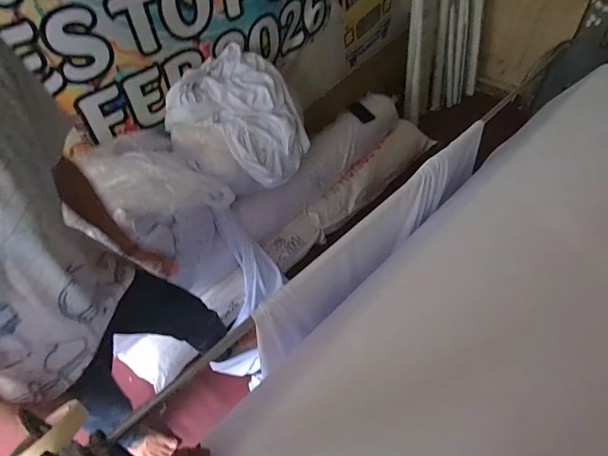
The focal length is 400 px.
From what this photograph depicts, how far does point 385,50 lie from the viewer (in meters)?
2.242

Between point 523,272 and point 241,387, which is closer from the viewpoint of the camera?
point 523,272

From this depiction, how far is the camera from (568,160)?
0.997 metres

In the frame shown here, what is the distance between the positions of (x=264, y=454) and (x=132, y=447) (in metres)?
0.963

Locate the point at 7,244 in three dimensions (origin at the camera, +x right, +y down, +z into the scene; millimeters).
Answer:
(-449, 25, 604)

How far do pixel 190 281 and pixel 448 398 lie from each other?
0.960 metres

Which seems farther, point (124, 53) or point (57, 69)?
point (124, 53)

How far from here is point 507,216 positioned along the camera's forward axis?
107.6 centimetres

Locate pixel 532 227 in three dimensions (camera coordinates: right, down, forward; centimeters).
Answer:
(59.4, -0.2, 103.6)

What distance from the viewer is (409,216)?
1118mm

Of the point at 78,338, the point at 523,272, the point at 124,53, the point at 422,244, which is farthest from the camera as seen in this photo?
the point at 124,53

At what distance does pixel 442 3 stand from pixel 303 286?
2123mm

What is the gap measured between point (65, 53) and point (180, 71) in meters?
0.390

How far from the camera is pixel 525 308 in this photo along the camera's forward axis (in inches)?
39.92

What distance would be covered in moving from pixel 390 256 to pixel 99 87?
3.542ft

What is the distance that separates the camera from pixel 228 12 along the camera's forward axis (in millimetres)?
1486

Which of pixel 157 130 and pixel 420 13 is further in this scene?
pixel 420 13

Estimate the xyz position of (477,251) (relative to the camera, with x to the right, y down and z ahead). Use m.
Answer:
(0.481, 0.064, 1.101)

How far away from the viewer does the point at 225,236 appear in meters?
1.498

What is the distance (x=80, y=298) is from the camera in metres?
0.735

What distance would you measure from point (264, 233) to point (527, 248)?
0.952 meters

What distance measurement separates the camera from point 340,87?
6.979ft

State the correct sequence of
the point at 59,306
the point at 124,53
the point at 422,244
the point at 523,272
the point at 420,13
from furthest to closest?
the point at 420,13 > the point at 124,53 > the point at 422,244 > the point at 523,272 > the point at 59,306
